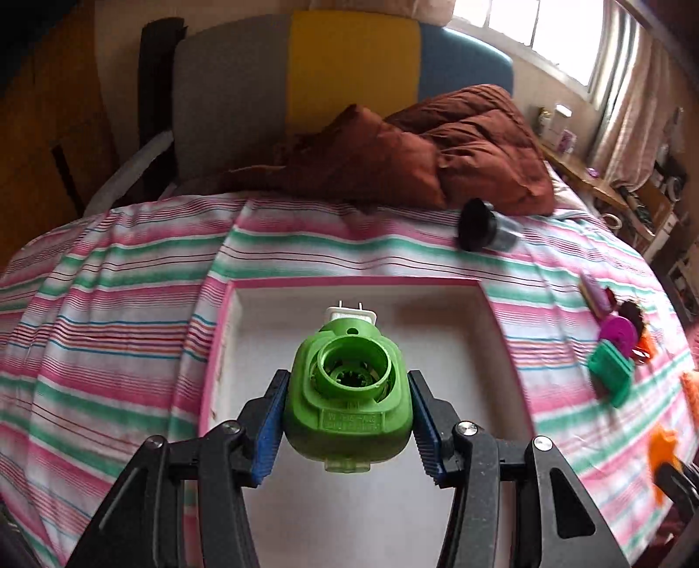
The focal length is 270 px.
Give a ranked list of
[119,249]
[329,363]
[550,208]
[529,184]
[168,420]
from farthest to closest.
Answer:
[550,208], [529,184], [119,249], [168,420], [329,363]

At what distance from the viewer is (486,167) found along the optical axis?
28.1 centimetres

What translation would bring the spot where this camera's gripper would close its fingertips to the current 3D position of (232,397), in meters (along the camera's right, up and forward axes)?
(-0.073, -0.024, 0.022)

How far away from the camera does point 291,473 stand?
130 millimetres

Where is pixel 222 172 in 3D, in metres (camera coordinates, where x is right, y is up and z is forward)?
(-0.401, 0.426, 0.719)

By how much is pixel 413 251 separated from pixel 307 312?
12.2cm

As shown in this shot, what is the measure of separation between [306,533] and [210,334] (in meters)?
0.15

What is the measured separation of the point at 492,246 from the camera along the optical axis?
248 millimetres

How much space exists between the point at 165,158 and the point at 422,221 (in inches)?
34.34

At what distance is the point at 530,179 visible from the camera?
33.0 cm

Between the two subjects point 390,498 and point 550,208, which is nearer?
point 390,498

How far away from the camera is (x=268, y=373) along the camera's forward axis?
166mm

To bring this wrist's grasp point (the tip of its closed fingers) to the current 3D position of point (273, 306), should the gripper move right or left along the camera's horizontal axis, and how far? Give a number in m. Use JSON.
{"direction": "left", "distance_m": 0.053}

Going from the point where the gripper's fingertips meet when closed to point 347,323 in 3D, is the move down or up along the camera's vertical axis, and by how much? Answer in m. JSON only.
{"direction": "up", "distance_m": 0.026}

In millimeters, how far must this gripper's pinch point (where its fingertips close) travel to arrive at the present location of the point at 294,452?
60

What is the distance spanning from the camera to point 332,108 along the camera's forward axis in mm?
621

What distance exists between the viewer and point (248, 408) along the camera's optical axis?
0.281 ft

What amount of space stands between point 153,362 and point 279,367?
0.345 feet

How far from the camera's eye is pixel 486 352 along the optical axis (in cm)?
17.5

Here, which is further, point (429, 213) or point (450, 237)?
point (429, 213)

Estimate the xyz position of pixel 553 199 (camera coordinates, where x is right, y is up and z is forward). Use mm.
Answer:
(375, 192, 351)

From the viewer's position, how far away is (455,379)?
172 mm

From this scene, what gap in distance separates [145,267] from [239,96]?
0.66m

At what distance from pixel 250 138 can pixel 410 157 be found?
0.64 m

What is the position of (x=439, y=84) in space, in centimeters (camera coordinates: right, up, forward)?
(27.9, 66.8, 56.7)

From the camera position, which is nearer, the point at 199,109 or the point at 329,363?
the point at 329,363

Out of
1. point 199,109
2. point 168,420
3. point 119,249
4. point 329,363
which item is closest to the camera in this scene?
point 329,363
